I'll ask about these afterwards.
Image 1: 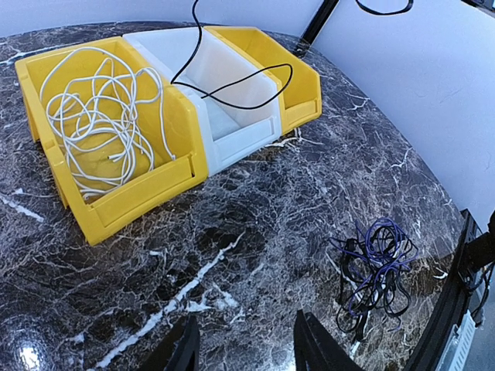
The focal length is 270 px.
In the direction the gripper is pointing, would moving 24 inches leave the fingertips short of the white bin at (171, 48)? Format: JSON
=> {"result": false}
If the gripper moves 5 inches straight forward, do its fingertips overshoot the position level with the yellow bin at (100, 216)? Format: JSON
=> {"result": true}
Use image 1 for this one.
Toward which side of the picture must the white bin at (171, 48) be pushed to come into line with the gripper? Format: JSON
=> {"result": "right"}
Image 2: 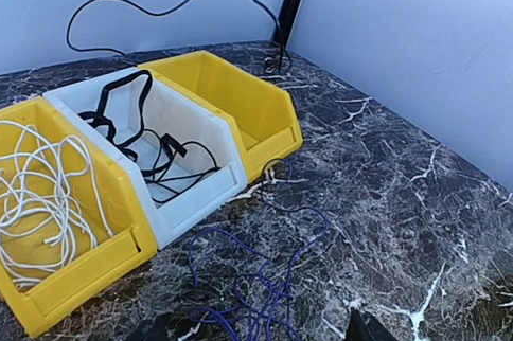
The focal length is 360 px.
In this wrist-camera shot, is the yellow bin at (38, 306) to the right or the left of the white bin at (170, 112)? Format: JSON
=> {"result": "left"}
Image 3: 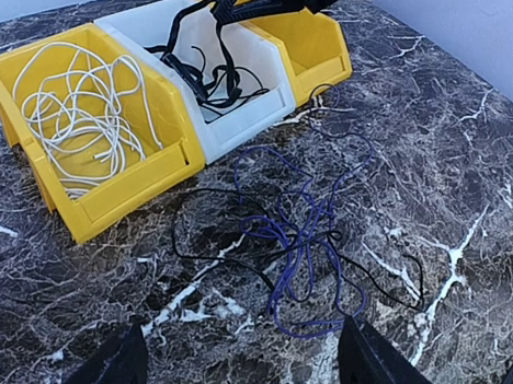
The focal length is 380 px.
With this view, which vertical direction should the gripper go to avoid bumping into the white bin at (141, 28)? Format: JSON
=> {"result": "down"}
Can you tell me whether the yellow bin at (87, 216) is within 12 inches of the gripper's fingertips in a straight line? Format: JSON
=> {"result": true}
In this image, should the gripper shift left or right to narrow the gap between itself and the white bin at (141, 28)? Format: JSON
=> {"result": "left"}
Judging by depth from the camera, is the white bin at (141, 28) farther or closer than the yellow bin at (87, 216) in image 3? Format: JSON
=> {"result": "farther"}
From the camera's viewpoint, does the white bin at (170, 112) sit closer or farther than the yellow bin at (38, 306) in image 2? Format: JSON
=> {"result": "farther"}
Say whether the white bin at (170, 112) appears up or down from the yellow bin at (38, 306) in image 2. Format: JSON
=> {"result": "up"}
